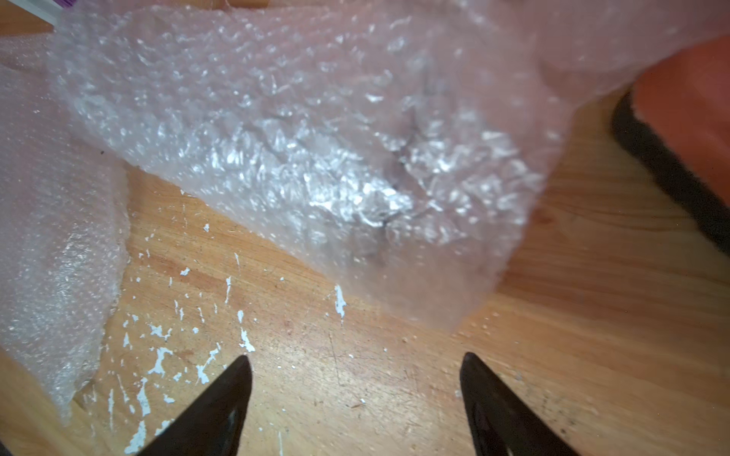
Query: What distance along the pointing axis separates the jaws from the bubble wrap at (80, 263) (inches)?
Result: 6.8 inches.
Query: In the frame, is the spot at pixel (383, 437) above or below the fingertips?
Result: The spot at pixel (383, 437) appears below the fingertips in the frame.
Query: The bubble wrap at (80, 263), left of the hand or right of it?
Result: Left, I think.
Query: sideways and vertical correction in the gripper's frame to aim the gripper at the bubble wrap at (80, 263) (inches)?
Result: Move the gripper 12.4 inches to the left and 3.1 inches down.
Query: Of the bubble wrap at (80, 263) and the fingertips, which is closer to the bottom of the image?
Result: The fingertips are closer to the bottom edge than the bubble wrap at (80, 263).
